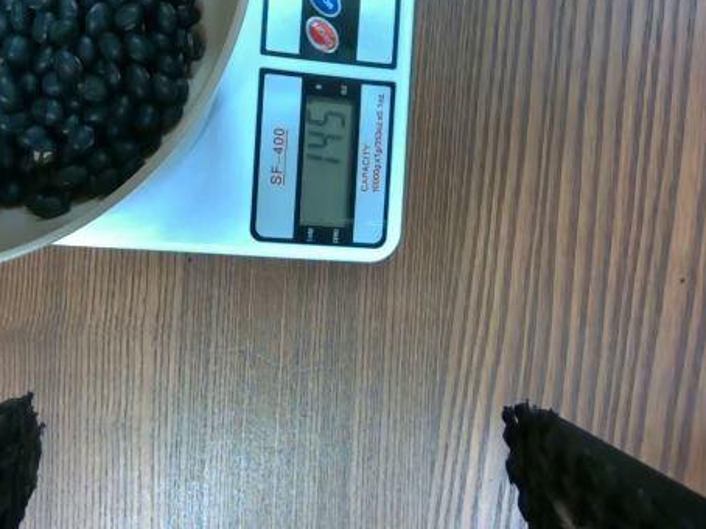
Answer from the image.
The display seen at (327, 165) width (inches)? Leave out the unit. 0.8
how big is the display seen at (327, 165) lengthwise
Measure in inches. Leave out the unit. 2.0
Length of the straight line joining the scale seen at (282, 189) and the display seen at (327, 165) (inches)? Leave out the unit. 0.8
